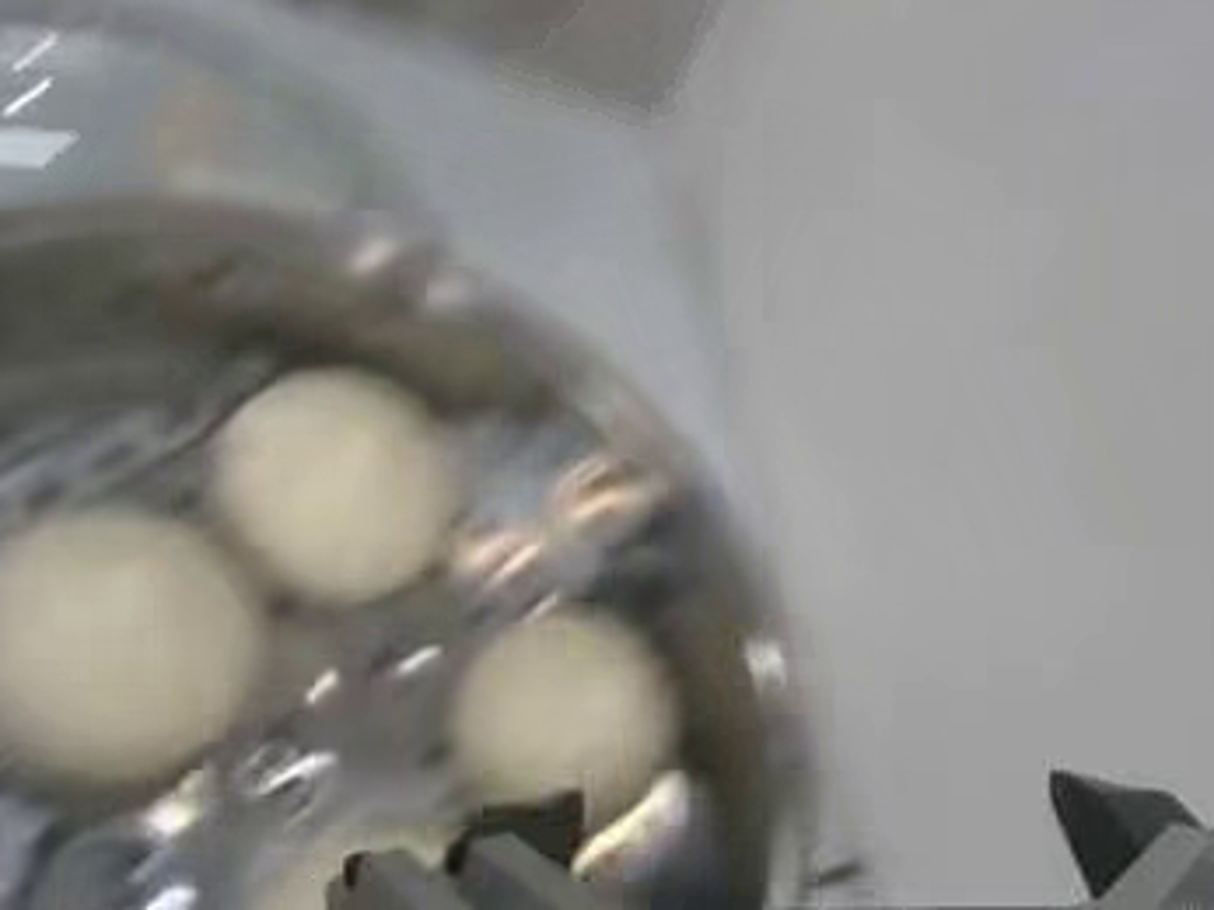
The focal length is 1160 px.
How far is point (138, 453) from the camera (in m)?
0.377
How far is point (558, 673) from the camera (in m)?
0.378
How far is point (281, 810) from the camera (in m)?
0.338
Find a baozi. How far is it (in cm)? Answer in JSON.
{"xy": [106, 642], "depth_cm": 29.7}
